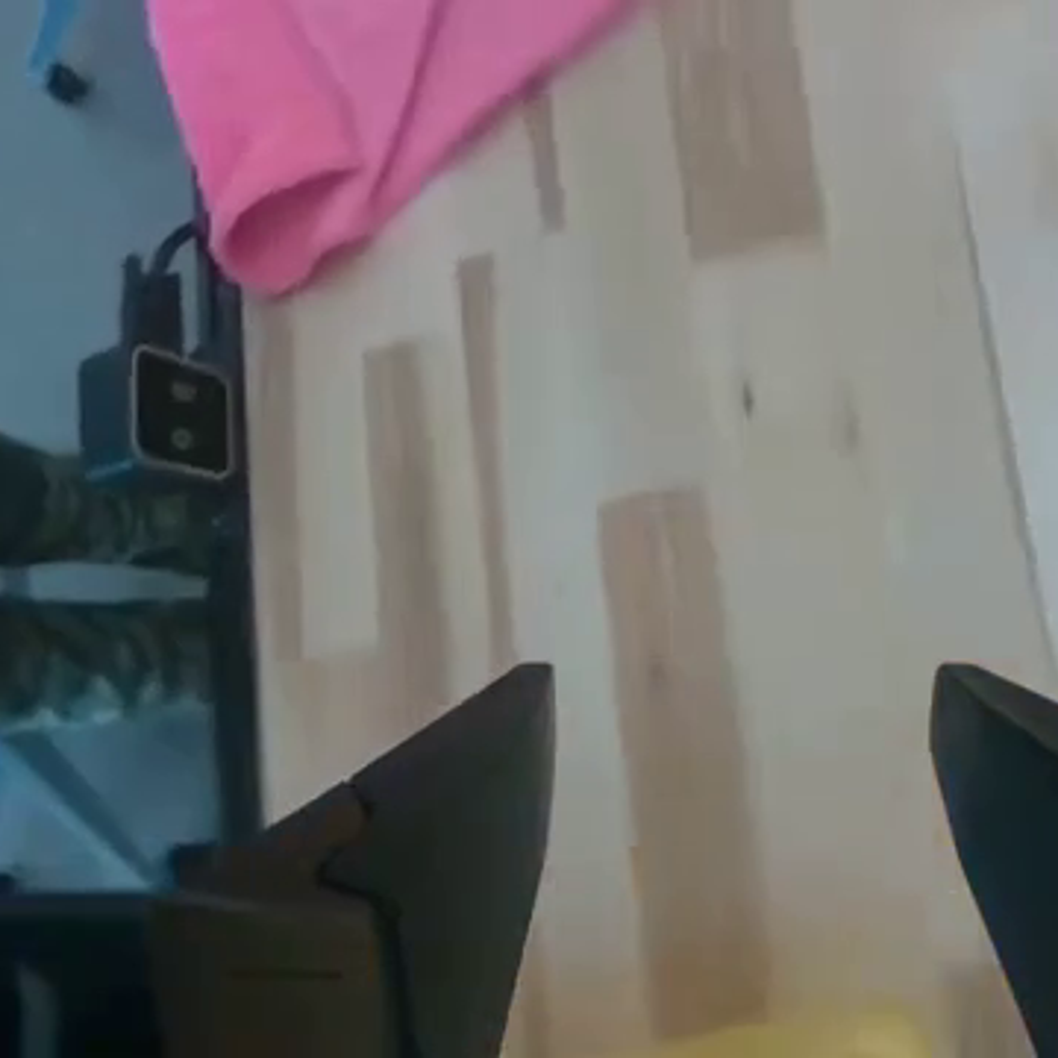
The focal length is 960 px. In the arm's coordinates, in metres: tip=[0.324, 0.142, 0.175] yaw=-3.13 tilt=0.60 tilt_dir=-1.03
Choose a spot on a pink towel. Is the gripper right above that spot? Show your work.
Pink towel: at (333, 89)
Spot straight below the gripper: (893, 686)
Offset right in the picture ≈ -0.203 m
Offset up in the picture ≈ 0.226 m
Picture right, in the arm's axes = (cos(yaw), sin(yaw)) = (cos(-3.13), sin(-3.13)) = (-1.000, -0.012)
Picture up, in the arm's axes = (-sin(yaw), cos(yaw)) = (0.012, -1.000)
Move = offset right × picture right + offset up × picture up = -0.203 × (-1.000, -0.012) + 0.226 × (0.012, -1.000) = (0.206, -0.224) m
Target = tip + move = (0.324, 0.142) + (0.206, -0.224) = (0.530, -0.082) m
Distance to move = √(0.206² + (-0.224)²) = 0.304 m
Lined up (within 0.02 m)? 0.304 ≥ 0.02, so no
